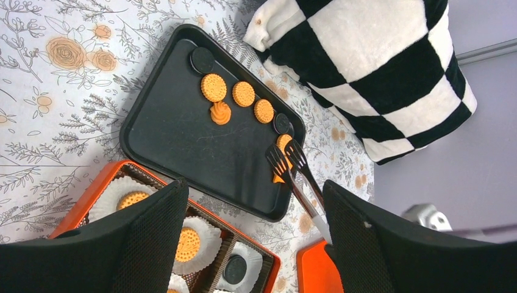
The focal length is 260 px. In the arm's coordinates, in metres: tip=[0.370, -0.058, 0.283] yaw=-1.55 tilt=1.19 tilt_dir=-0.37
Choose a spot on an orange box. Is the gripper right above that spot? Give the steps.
Orange box: pixel (135, 169)
Where the gripper would land: (120, 187)
Offset right in the picture: about 0.008 m
Offset up in the picture: about 0.022 m
Picture right, in the arm's axes = (cos(yaw), sin(yaw)) = (cos(-1.55), sin(-1.55)) = (0.021, -1.000)
Picture up, in the arm's axes = (-sin(yaw), cos(yaw)) = (1.000, 0.021)
Move = offset right * picture right + offset up * picture up = 0.008 * (0.021, -1.000) + 0.022 * (1.000, 0.021) = (0.022, -0.008) m
Target = tip + move = (0.370, -0.058) + (0.022, -0.008) = (0.392, -0.066) m
Length of the move = sqrt(0.022^2 + (-0.008)^2) = 0.023 m
Lined up (within 0.02 m)? 0.023 >= 0.02, so no
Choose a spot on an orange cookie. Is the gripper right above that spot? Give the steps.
Orange cookie: pixel (212, 82)
Where the gripper would land: (120, 187)
Offset right in the picture: about 0.130 m
Offset up in the picture: about 0.178 m
Picture right, in the arm's axes = (cos(yaw), sin(yaw)) = (cos(-1.55), sin(-1.55)) = (0.021, -1.000)
Picture up, in the arm's axes = (-sin(yaw), cos(yaw)) = (1.000, 0.021)
Move = offset right * picture right + offset up * picture up = 0.130 * (0.021, -1.000) + 0.178 * (1.000, 0.021) = (0.181, -0.126) m
Target = tip + move = (0.370, -0.058) + (0.181, -0.126) = (0.551, -0.184) m
Length of the move = sqrt(0.181^2 + (-0.126)^2) = 0.221 m
Lined up (within 0.02 m)? 0.221 >= 0.02, so no
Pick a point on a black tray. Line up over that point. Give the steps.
Black tray: pixel (173, 140)
Where the gripper would land: (120, 187)
Offset right in the picture: about 0.074 m
Offset up in the picture: about 0.073 m
Picture right, in the arm's axes = (cos(yaw), sin(yaw)) = (cos(-1.55), sin(-1.55)) = (0.021, -1.000)
Picture up, in the arm's axes = (-sin(yaw), cos(yaw)) = (1.000, 0.021)
Move = offset right * picture right + offset up * picture up = 0.074 * (0.021, -1.000) + 0.073 * (1.000, 0.021) = (0.075, -0.072) m
Target = tip + move = (0.370, -0.058) + (0.075, -0.072) = (0.445, -0.130) m
Length of the move = sqrt(0.075^2 + (-0.072)^2) = 0.104 m
Lined up before moving (within 0.02 m)? 0.104 >= 0.02, so no
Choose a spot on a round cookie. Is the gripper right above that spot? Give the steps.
Round cookie: pixel (242, 93)
Where the gripper would land: (120, 187)
Offset right in the picture: about 0.197 m
Offset up in the picture: about 0.177 m
Picture right, in the arm's axes = (cos(yaw), sin(yaw)) = (cos(-1.55), sin(-1.55)) = (0.021, -1.000)
Picture up, in the arm's axes = (-sin(yaw), cos(yaw)) = (1.000, 0.021)
Move = offset right * picture right + offset up * picture up = 0.197 * (0.021, -1.000) + 0.177 * (1.000, 0.021) = (0.181, -0.193) m
Target = tip + move = (0.370, -0.058) + (0.181, -0.193) = (0.551, -0.251) m
Length of the move = sqrt(0.181^2 + (-0.193)^2) = 0.265 m
Lined up (within 0.02 m)? 0.265 >= 0.02, so no
